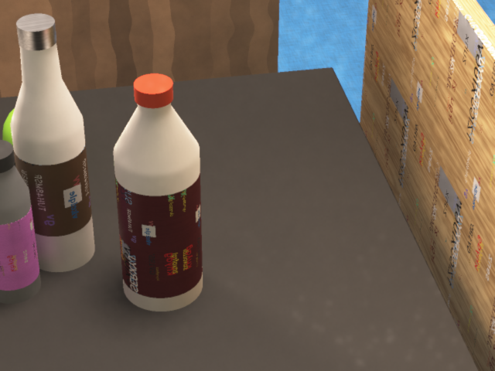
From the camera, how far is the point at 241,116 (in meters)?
1.251

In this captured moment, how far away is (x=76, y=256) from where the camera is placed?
1.040 m

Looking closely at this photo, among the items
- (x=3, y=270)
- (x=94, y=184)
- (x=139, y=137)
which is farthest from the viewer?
(x=94, y=184)

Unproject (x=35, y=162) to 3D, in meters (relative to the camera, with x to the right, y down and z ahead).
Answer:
(-0.175, -0.019, 0.976)

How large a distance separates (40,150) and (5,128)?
18.7 cm

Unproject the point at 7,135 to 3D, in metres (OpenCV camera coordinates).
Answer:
(-0.230, -0.048, 1.136)

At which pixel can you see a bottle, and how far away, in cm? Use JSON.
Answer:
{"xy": [52, 151], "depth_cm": 97.0}

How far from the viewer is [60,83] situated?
3.152 ft

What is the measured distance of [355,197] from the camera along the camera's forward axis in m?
1.135

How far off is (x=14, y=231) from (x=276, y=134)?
0.350 metres

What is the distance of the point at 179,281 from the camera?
3.242 feet

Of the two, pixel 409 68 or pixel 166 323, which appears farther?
pixel 409 68

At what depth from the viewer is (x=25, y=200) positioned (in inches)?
37.92

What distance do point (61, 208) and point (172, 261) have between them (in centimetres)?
11.0

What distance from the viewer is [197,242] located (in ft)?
3.231

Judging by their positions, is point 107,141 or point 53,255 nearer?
point 53,255

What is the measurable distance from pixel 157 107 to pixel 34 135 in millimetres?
119

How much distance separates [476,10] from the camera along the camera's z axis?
1.022 meters
